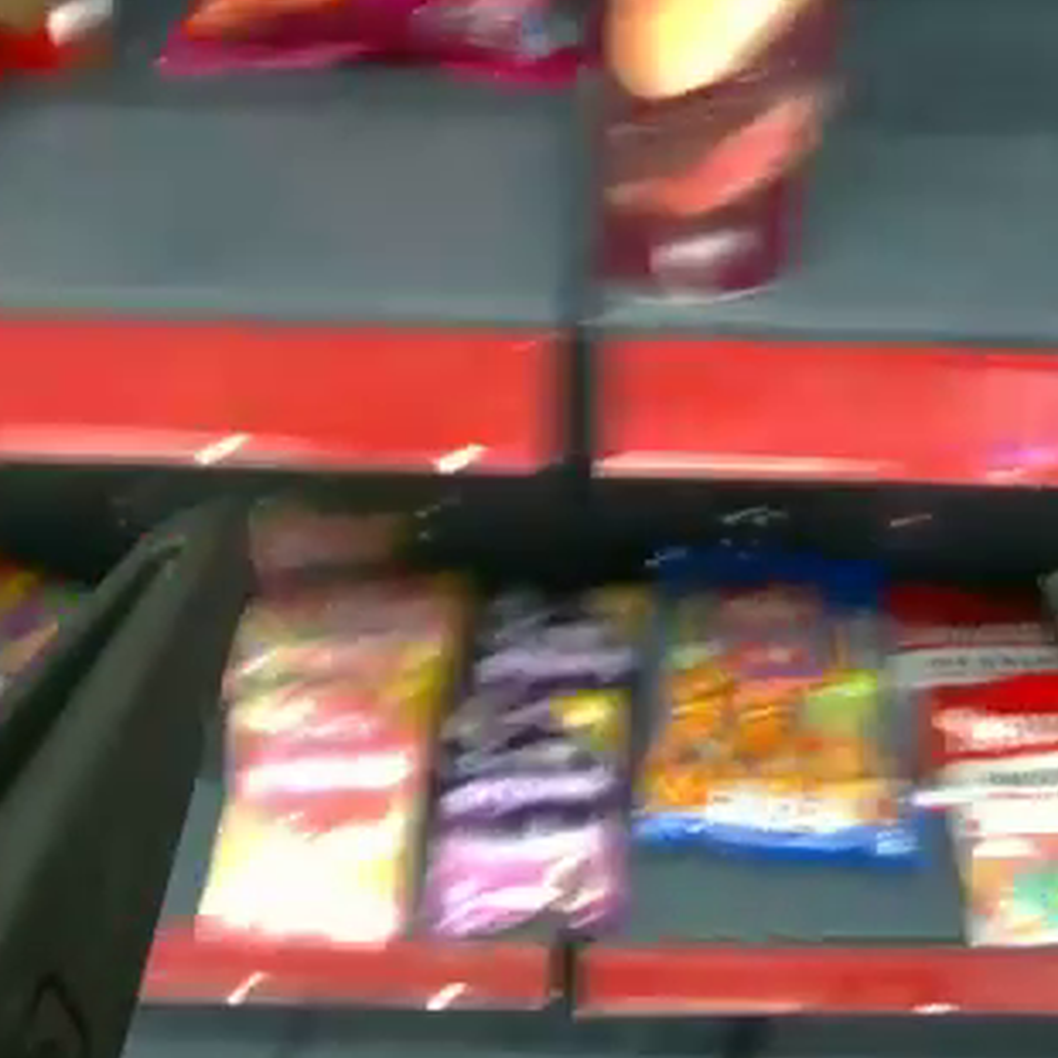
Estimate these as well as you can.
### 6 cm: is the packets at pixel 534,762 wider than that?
Yes.

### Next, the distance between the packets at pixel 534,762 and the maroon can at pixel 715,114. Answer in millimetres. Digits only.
460

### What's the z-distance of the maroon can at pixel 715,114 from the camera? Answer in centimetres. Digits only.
29.6

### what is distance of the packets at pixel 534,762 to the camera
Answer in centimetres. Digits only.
68.5

